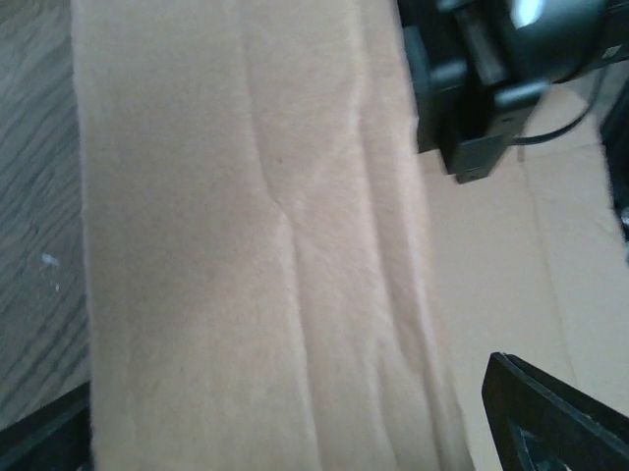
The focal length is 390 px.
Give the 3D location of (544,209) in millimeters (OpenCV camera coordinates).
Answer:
(173, -22, 292)

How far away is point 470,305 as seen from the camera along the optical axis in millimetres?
271

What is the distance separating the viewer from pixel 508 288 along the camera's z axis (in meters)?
0.278

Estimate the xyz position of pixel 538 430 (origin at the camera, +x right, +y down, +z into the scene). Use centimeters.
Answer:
(4.3, 3.7, 7.4)

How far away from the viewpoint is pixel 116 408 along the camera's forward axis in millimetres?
70

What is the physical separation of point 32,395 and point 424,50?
272 mm

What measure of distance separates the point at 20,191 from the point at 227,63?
23.4 centimetres

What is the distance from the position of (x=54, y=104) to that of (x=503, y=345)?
0.348m

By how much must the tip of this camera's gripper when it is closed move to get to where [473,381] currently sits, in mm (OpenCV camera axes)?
(106, 63, 168)

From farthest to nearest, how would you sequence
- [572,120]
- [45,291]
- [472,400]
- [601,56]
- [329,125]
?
[572,120], [472,400], [45,291], [601,56], [329,125]

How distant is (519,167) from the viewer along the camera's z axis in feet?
0.965

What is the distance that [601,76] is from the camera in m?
0.319

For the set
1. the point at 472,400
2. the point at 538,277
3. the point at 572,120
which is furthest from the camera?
the point at 572,120

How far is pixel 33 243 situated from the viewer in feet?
0.776

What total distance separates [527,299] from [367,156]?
25.3 cm

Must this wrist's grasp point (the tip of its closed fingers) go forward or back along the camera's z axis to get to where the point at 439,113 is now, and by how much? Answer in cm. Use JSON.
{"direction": "forward", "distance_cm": 2.8}

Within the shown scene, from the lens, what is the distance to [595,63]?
0.432 feet

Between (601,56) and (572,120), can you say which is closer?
(601,56)

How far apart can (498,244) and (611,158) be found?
0.121 m

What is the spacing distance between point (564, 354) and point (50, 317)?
1.132 feet

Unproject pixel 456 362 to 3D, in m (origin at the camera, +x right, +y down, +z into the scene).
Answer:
(0.095, 0.085, 0.263)

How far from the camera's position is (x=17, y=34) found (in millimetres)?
255

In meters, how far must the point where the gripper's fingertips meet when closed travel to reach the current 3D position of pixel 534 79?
0.097

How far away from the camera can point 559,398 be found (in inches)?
2.66

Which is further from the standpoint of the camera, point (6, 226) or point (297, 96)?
point (6, 226)

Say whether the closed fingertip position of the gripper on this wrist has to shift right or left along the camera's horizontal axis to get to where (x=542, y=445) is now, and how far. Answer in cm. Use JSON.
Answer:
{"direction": "right", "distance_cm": 4.4}

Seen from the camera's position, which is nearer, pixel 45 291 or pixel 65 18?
pixel 45 291
